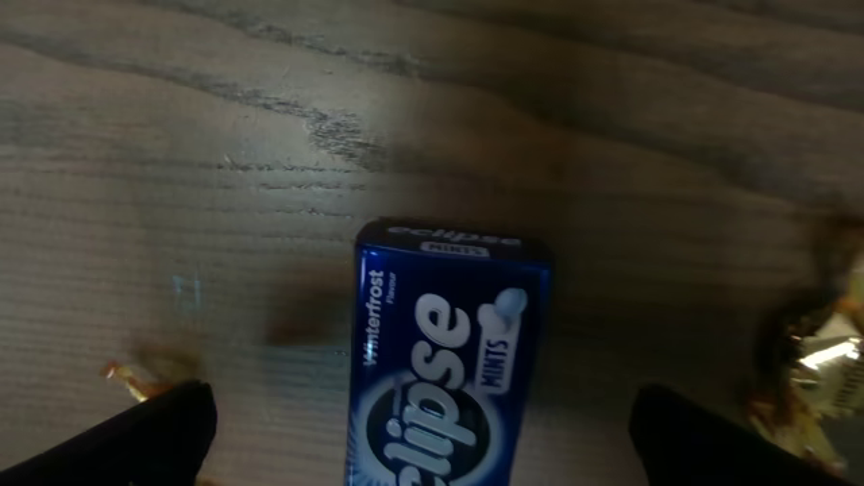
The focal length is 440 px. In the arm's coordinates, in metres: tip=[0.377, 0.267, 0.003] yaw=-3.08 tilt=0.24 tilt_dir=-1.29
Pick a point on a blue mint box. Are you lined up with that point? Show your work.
Blue mint box: at (448, 357)
Going straight down, the gripper lands at: (430, 382)
Gap right in the picture ≈ 0.004 m
Gap up in the picture ≈ 0.011 m
Picture right, in the arm's axes = (cos(yaw), sin(yaw)) = (cos(-3.08), sin(-3.08)) = (-0.998, -0.062)
Picture up, in the arm's axes = (-sin(yaw), cos(yaw)) = (0.062, -0.998)
Move = gap right × picture right + gap up × picture up = 0.004 × (-0.998, -0.062) + 0.011 × (0.062, -0.998) = (-0.003, -0.011) m
Target = tip + move = (0.377, 0.267) + (-0.003, -0.011) = (0.374, 0.256) m
Length of the move = √((-0.003)² + (-0.011)²) = 0.011 m
Lined up (within 0.02 m)? 0.011 < 0.02, so yes
